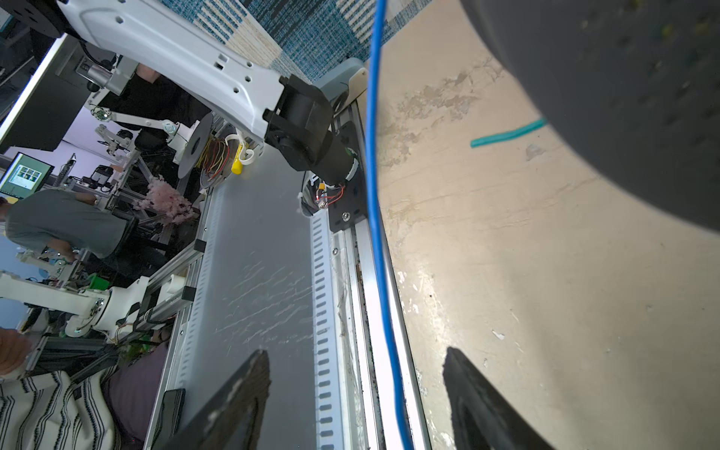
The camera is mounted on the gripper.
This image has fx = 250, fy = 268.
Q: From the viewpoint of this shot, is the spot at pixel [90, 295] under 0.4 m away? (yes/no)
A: no
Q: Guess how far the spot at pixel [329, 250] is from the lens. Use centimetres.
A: The estimated depth of the spot at pixel [329, 250] from the camera is 37.8 cm.
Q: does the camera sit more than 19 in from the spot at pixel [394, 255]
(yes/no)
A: no
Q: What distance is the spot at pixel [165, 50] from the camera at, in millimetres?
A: Along the camera's viewing axis, the spot at pixel [165, 50] is 257 mm out.
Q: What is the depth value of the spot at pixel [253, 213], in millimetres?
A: Measured from the camera, the spot at pixel [253, 213] is 571 mm away.
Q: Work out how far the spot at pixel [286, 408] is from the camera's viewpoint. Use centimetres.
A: The spot at pixel [286, 408] appears at a camera distance of 31.8 cm.
